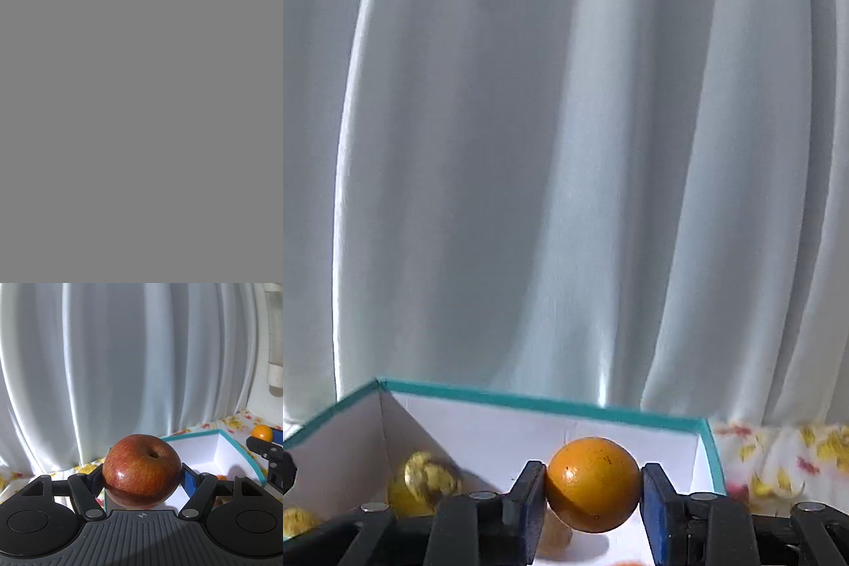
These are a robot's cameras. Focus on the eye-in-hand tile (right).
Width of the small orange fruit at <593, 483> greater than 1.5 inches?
no
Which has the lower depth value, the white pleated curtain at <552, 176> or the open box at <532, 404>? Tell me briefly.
Pretty sure it's the open box.
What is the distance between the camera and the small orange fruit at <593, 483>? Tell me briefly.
Around 4.7 inches.
